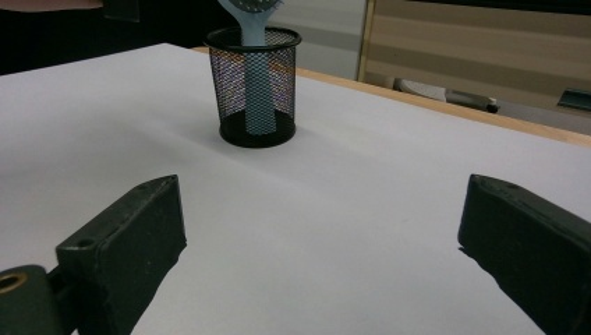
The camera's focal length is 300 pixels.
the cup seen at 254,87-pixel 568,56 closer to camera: the cup seen at 254,87
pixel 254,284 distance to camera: 0.178 metres
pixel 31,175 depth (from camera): 0.258 metres
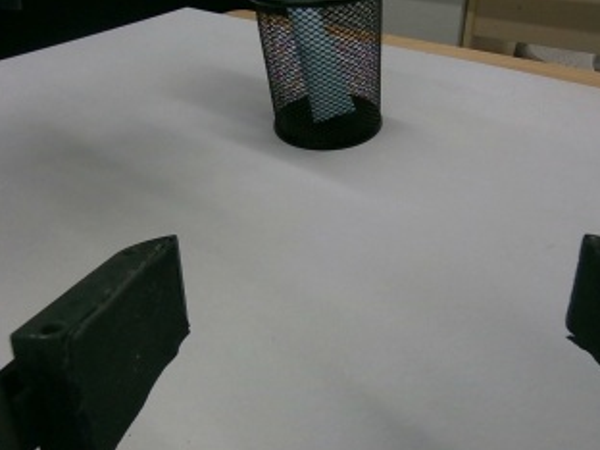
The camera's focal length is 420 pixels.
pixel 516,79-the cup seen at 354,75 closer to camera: the cup seen at 354,75
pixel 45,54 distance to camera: 0.517 metres
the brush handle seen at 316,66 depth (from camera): 0.259 metres
